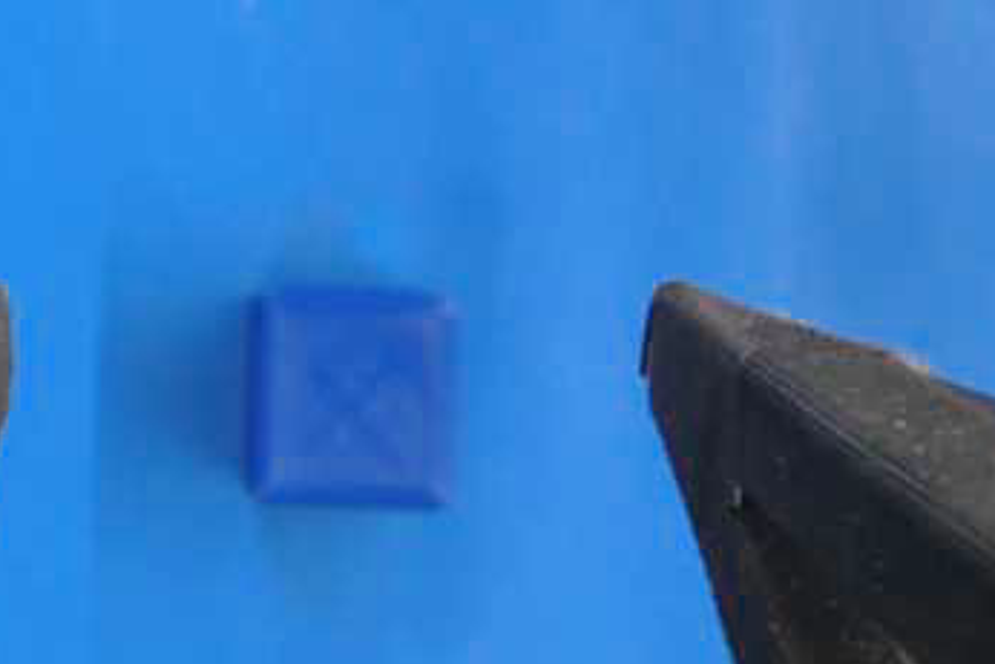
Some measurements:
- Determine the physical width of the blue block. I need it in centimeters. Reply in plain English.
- 3.8 centimeters or so.
